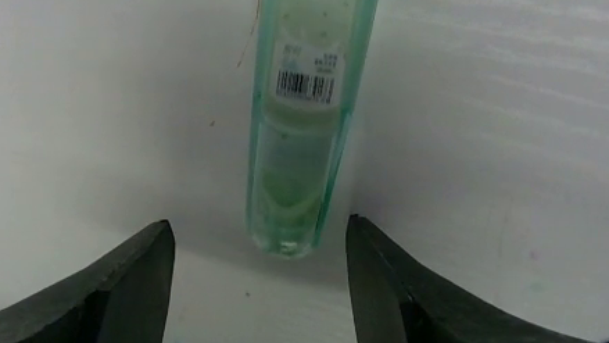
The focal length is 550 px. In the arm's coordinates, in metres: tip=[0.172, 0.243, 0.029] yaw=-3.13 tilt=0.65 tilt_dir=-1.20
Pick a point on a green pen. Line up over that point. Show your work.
Green pen: pixel (303, 104)
Spot straight below the gripper: (259, 234)
Offset right in the image ≈ 0.013 m
Offset up in the image ≈ 0.037 m
Image right, in the arm's axes = (cos(yaw), sin(yaw)) = (cos(-3.13), sin(-3.13)) = (-1.000, -0.012)
Image up, in the arm's axes = (-sin(yaw), cos(yaw)) = (0.012, -1.000)
Move = offset right × image right + offset up × image up = 0.013 × (-1.000, -0.012) + 0.037 × (0.012, -1.000) = (-0.013, -0.037) m
New position = tip + move = (0.172, 0.243) + (-0.013, -0.037) = (0.159, 0.206) m
Distance to move = √((-0.013)² + (-0.037)²) = 0.039 m
Lined up to begin with (within 0.02 m)? 0.039 ≥ 0.02, so no
